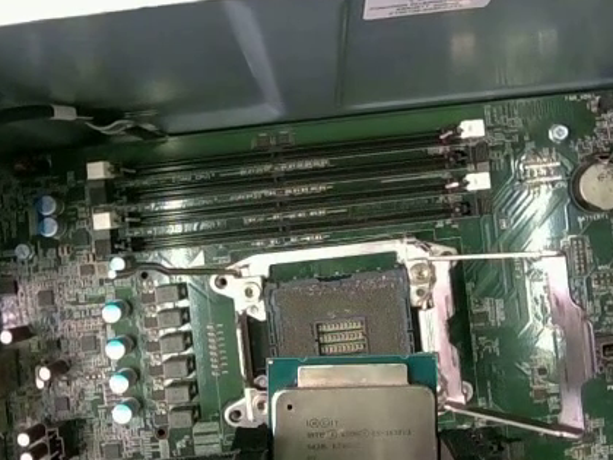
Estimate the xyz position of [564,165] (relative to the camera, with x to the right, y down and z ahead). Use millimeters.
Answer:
(108, -27, 237)

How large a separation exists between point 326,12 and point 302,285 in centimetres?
12.9

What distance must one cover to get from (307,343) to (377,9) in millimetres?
144

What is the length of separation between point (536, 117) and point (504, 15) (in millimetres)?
104

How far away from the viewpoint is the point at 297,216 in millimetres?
240

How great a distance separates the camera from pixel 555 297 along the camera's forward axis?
23.6 cm

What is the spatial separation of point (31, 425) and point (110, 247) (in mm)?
86

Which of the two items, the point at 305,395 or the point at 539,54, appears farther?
the point at 539,54

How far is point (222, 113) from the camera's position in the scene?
22.0 cm

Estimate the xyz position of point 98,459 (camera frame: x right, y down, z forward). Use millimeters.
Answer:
(-87, 97, 244)

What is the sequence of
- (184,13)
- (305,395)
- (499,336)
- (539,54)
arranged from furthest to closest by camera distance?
(499,336) → (539,54) → (305,395) → (184,13)

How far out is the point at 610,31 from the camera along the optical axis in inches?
6.54

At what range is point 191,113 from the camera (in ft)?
0.719

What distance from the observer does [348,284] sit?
0.238 metres

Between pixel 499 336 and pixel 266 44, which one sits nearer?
pixel 266 44

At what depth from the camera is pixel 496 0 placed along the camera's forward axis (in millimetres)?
135

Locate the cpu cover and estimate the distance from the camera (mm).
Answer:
(569, 342), 234 mm

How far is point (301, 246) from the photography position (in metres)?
0.240
